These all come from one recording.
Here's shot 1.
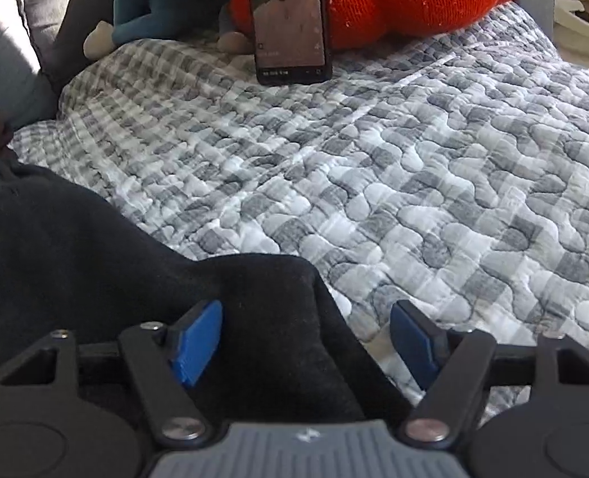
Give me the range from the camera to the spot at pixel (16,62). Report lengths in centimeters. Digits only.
53.0
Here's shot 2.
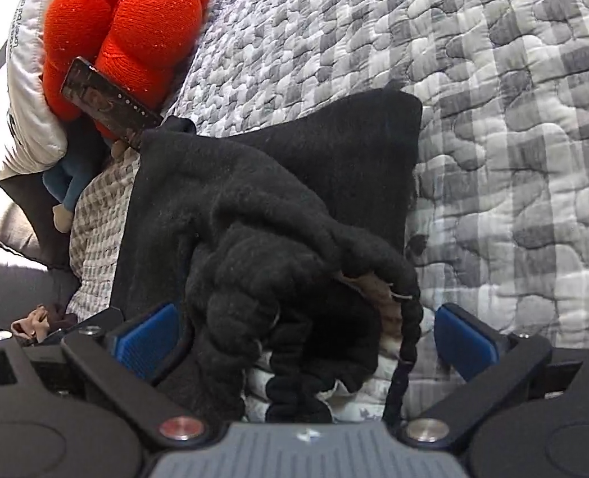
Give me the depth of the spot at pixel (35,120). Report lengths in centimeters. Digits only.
60.8
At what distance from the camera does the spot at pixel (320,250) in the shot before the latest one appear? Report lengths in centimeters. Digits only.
20.5
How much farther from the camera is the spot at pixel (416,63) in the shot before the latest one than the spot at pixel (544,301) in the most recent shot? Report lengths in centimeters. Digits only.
21.0
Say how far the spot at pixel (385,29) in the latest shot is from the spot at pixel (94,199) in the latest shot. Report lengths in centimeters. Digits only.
63.6
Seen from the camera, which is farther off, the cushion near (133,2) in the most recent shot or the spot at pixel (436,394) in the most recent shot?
cushion near (133,2) in the most recent shot
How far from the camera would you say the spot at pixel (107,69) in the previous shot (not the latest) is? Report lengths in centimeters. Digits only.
50.7
